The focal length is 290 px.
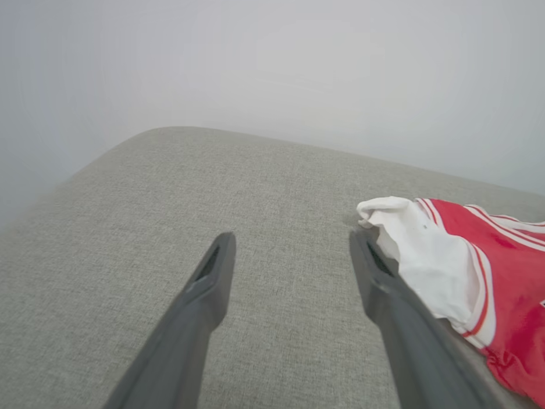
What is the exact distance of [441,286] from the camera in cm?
20.1

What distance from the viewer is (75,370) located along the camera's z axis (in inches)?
6.81

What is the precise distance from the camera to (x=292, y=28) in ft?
1.488

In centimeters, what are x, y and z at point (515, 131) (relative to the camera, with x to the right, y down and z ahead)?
(44.2, -13.3, 48.0)

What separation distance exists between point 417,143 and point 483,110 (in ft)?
0.399

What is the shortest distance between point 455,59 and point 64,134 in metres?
0.742

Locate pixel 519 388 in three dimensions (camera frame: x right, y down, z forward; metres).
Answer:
(0.150, 0.113, 0.160)

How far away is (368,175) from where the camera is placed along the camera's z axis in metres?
0.361

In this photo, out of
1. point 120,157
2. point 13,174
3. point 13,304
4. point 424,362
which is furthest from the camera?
point 13,174

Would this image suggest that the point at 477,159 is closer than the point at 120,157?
No

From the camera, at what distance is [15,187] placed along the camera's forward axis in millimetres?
680

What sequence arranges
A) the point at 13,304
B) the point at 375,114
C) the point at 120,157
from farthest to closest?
the point at 375,114, the point at 120,157, the point at 13,304

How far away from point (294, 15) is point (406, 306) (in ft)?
1.623

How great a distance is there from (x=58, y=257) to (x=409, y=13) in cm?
53.6

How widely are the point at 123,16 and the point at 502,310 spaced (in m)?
0.644

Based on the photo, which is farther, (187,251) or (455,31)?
(455,31)

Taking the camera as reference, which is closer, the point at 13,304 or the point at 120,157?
the point at 13,304

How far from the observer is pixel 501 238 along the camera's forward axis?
253 millimetres

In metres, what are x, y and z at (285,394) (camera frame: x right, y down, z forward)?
(0.007, 0.109, 0.166)

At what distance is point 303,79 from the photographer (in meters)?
0.494

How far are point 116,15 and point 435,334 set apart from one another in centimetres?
62.8

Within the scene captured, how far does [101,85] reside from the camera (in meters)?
0.554

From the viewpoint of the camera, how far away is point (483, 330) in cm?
18.3
